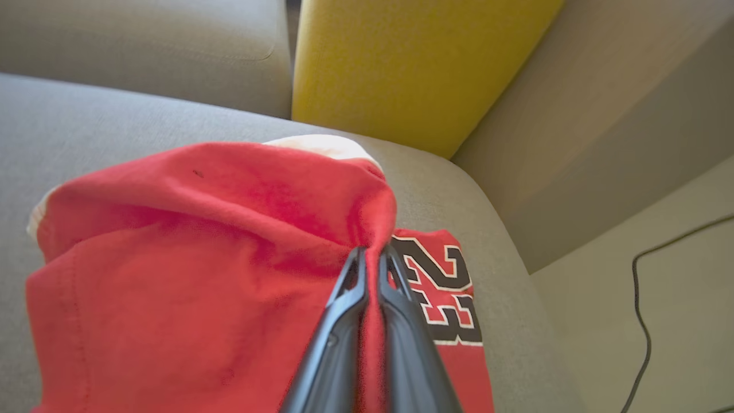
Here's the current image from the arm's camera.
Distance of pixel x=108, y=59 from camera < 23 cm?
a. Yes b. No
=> b.
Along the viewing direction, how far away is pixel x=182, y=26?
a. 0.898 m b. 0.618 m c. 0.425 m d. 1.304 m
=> c.
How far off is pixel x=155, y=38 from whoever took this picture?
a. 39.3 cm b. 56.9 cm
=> a.
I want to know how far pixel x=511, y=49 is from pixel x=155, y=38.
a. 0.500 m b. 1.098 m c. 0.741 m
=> a.
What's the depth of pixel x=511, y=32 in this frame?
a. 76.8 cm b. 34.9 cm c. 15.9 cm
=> b.
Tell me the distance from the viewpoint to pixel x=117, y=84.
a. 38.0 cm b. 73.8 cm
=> a.
